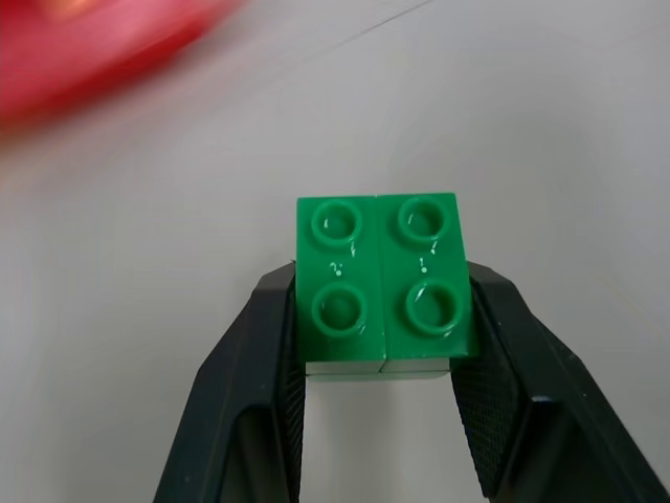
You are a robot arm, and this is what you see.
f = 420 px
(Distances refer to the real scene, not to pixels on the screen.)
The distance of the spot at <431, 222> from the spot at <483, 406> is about 35 mm.
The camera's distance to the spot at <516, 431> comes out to 60 mm.
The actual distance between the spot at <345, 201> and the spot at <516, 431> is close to 48 mm.
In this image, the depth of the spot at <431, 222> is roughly 81 mm.
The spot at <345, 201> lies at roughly 81 mm from the camera.
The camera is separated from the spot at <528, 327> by 67 mm.
